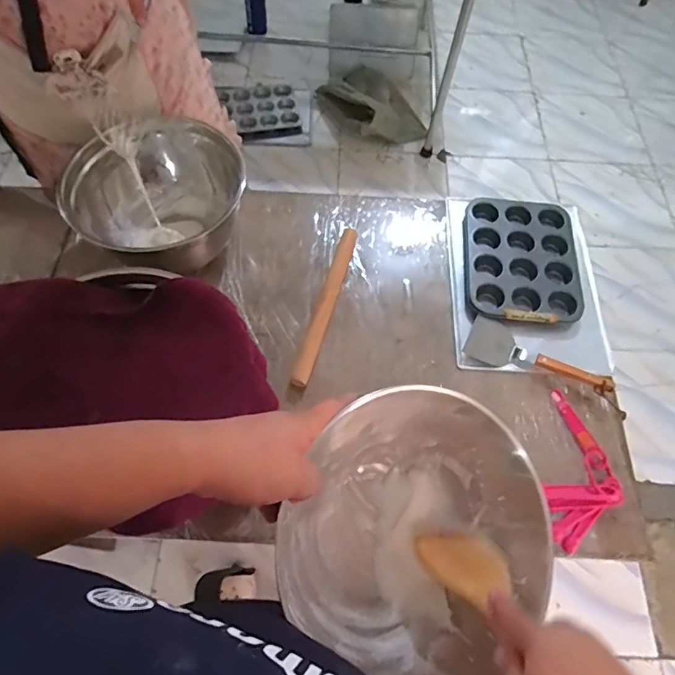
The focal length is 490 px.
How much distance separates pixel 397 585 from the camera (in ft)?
1.475

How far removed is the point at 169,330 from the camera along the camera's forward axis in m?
0.647

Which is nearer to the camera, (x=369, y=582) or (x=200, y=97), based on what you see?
(x=369, y=582)

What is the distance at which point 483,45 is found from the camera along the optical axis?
203.0 centimetres

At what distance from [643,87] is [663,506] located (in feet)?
5.384

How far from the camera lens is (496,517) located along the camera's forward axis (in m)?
0.460

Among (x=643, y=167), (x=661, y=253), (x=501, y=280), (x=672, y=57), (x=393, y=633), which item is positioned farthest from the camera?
(x=672, y=57)

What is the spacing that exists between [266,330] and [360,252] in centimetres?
21.6

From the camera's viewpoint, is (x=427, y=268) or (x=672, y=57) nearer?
(x=427, y=268)

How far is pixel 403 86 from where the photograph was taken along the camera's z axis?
1913 mm

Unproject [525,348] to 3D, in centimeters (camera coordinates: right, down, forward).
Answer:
(30.2, 1.8, 79.0)

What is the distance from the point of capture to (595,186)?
1750mm

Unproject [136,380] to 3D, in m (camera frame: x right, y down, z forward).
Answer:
(-0.269, 0.057, 0.658)

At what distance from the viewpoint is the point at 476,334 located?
79.4 centimetres

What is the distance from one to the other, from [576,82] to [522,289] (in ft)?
5.400

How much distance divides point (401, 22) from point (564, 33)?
0.828 metres

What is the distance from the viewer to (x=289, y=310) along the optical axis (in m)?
0.817

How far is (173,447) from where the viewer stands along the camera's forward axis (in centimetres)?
29.2

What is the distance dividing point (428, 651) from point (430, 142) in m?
1.694

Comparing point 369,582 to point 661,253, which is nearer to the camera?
point 369,582

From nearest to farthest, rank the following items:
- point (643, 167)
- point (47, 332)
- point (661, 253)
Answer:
point (47, 332) < point (661, 253) < point (643, 167)

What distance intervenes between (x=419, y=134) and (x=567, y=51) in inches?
34.42

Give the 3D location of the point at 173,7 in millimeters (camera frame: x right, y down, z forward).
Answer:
(-260, -523, 782)
